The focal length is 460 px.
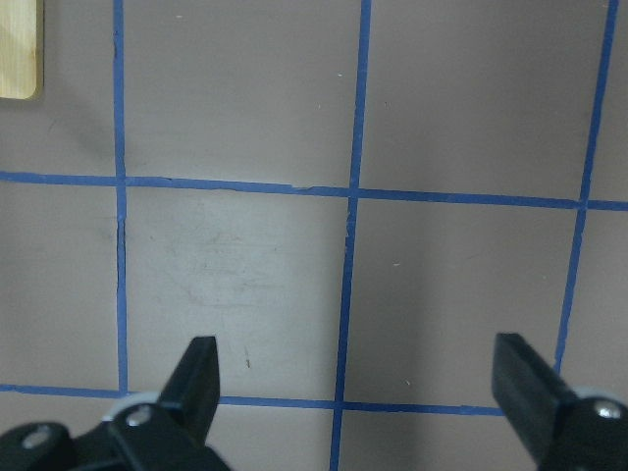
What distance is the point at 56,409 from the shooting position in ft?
1.683

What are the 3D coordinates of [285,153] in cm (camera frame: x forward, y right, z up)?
(46.8, -3.7, 8.2)

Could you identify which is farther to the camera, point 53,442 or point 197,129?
point 197,129

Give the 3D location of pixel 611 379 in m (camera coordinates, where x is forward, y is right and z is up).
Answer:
(0.511, 0.324, -0.163)

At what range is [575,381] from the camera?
0.511 metres

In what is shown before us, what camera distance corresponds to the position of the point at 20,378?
50.6cm

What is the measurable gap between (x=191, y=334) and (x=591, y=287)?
1.426 ft

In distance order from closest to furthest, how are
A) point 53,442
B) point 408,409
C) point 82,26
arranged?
point 53,442 < point 82,26 < point 408,409

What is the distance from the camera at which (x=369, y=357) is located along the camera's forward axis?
0.505 meters

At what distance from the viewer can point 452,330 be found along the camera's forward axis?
0.500m

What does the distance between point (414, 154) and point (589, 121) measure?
0.180 m

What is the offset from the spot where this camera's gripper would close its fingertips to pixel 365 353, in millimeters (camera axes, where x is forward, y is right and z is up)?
(345, 37, -93)

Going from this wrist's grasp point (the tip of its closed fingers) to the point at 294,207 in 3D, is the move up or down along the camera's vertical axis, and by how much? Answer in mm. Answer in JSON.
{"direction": "up", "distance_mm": 66}

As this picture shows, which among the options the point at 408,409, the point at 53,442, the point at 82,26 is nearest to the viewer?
the point at 53,442

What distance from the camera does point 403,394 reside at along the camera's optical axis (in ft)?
1.681

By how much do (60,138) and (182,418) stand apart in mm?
447

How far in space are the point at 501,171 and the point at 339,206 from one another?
0.171m

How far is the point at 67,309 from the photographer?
494 millimetres

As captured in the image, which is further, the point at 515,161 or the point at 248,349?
the point at 248,349

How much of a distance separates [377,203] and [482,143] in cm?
12.2

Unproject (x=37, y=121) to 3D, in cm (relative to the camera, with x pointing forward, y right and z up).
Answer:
(46.1, -28.6, 11.4)

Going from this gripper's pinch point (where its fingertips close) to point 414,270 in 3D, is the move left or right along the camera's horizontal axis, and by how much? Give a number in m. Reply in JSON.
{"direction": "right", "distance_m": 0.087}

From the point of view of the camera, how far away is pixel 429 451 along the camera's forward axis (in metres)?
0.524

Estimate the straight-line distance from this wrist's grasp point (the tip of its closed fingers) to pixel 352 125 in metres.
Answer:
0.340

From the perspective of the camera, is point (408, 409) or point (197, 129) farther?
point (408, 409)

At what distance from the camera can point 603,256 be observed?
48.8 cm

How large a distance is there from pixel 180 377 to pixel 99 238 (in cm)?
41.6
